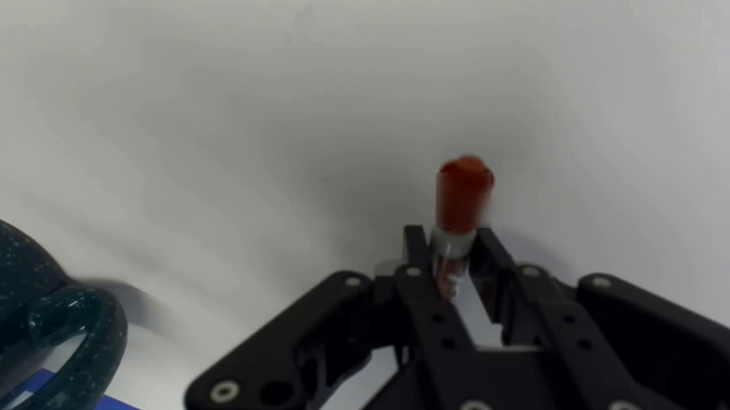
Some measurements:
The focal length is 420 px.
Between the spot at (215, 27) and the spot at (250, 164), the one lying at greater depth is the spot at (250, 164).
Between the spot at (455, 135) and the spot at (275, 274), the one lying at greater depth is the spot at (275, 274).
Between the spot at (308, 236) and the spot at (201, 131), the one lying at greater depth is the spot at (308, 236).
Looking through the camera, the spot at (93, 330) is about 7 inches away.
